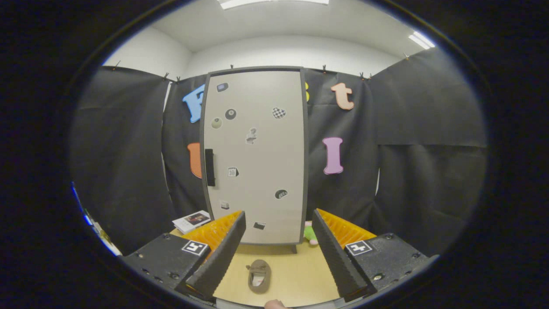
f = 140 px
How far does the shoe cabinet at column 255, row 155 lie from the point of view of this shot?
About 18.9 in.
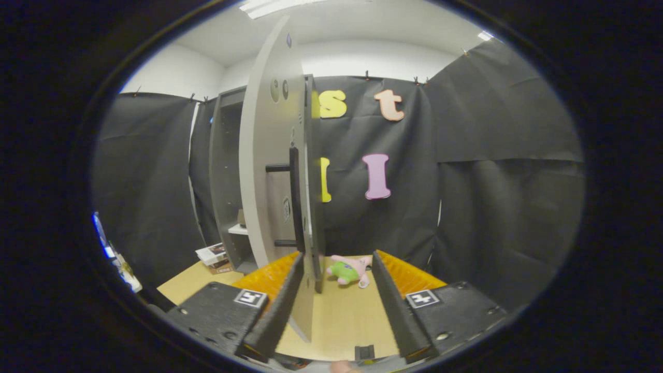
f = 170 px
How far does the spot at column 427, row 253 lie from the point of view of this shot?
About 40.4 in.
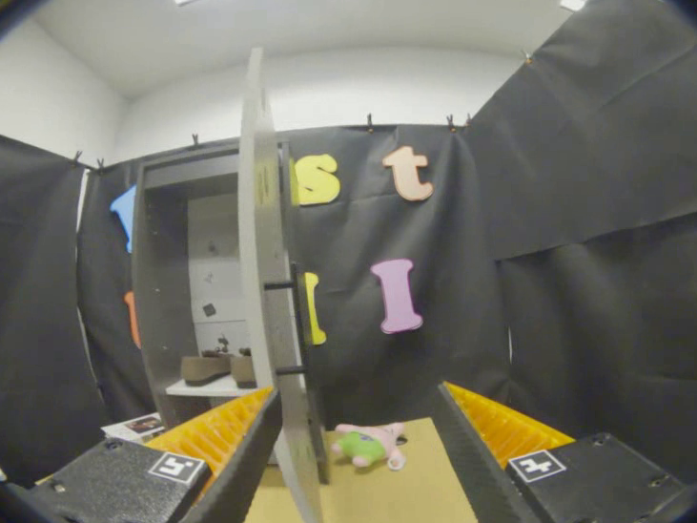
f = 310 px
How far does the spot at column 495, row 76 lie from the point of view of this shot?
About 60.5 in.
